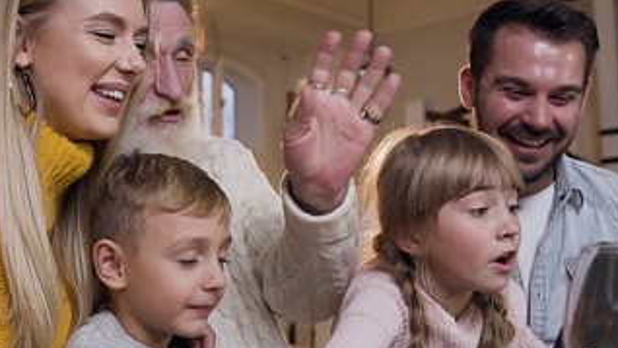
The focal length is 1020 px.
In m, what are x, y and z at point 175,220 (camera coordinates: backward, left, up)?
(-1.39, 0.18, -0.06)

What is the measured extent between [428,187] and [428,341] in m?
0.24

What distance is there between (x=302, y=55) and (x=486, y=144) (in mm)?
6991

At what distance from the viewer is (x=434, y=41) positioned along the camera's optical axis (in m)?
7.97

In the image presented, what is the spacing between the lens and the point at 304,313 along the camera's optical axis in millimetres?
1776

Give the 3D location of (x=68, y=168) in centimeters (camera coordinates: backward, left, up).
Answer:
(-134, 32, 1)

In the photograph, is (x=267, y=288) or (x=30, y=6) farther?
(x=267, y=288)

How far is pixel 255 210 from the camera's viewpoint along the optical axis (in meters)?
1.85

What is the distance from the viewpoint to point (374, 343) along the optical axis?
148cm

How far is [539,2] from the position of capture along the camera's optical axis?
7.09 ft

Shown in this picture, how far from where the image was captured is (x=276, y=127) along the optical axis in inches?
336

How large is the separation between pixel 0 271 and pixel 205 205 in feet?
1.23

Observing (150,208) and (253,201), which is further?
(253,201)

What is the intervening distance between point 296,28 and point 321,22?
21cm

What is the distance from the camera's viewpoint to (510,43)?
2130 millimetres

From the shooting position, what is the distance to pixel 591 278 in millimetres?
666

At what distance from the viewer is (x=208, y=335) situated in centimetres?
152

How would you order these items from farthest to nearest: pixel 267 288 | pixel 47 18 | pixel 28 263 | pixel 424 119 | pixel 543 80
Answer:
pixel 424 119
pixel 543 80
pixel 267 288
pixel 47 18
pixel 28 263

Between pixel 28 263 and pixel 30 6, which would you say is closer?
pixel 28 263

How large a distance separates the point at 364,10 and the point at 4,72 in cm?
688

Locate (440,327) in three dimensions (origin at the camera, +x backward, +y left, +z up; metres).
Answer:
(-1.59, -0.20, -0.24)

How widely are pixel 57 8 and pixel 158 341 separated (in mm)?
484

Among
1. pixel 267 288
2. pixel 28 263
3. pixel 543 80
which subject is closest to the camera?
pixel 28 263
